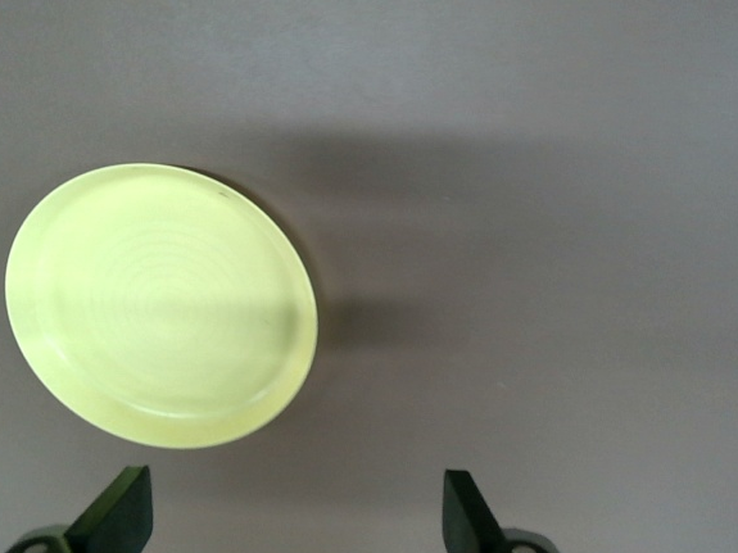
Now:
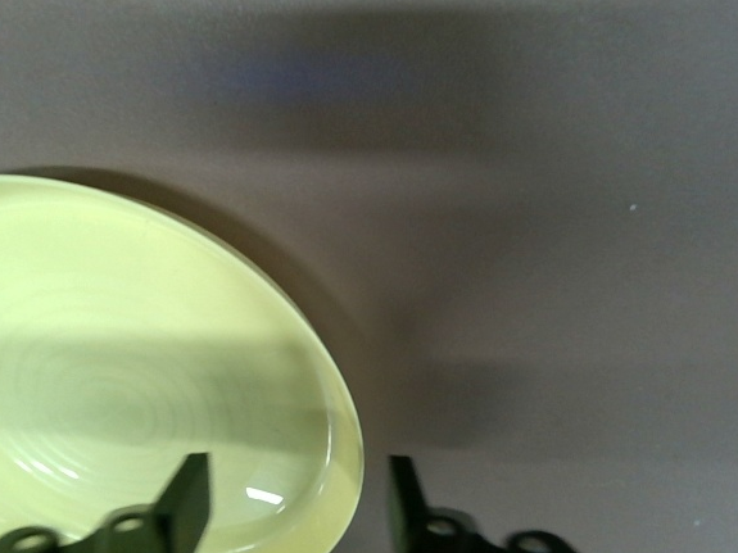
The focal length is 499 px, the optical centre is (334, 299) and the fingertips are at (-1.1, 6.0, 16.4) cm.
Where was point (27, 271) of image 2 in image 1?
[142, 218]
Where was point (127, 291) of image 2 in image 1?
[195, 233]
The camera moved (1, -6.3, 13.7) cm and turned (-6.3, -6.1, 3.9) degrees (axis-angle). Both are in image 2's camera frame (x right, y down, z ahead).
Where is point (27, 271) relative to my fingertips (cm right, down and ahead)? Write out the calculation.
Same point in image 1: (142, 218)
Lens distortion: small
Corrected for the turn = (142, 218) rotated by (6.3, 6.1, -3.9) degrees = (190, 176)
Shift in x = 190 - 27 = 163 px
Pixels from centre = 190 - 334 = -144 px
Depth = (focal length * move right - pixels from centre * move ahead) / shift = (499 * 1 - (-144) * 13.7) / 163 = (499 - (-1972.8)) / 163 = 2471.8 / 163 = 15.2 cm
Right of the camera ≈ -9.5 cm
Down from the camera ≈ -0.9 cm
Offset = (right, down, depth) - fingertips = (-9.5, -0.9, 15.2) - (-1.1, 6.0, 16.4) = (-8.4, -6.9, -1.2) cm
Between the fingers? no
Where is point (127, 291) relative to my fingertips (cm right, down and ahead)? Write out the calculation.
Same point in image 1: (195, 233)
Lens distortion: small
Corrected for the turn = (195, 233) rotated by (6.3, 6.1, -3.9) degrees = (243, 186)
Shift in x = 243 - 127 = 116 px
Pixels from centre = 243 - 334 = -91 px
Depth = (focal length * move right - pixels from centre * move ahead) / shift = (499 * 1 - (-91) * 13.7) / 116 = (499 - (-1246.7)) / 116 = 1745.7 / 116 = 15.0 cm
Right of the camera = (x - centre x) * depth / focal length = (127 - 334) * 15.0 / 499 = -6.2 cm
Down from the camera = (y - centre y) * depth / focal length = (291 - 299) * 15.0 / 499 = -0.2 cm
Offset = (right, down, depth) - fingertips = (-6.2, -0.2, 15.0) - (-1.1, 6.0, 16.4) = (-5.1, -6.2, -1.4) cm
Between the fingers? no
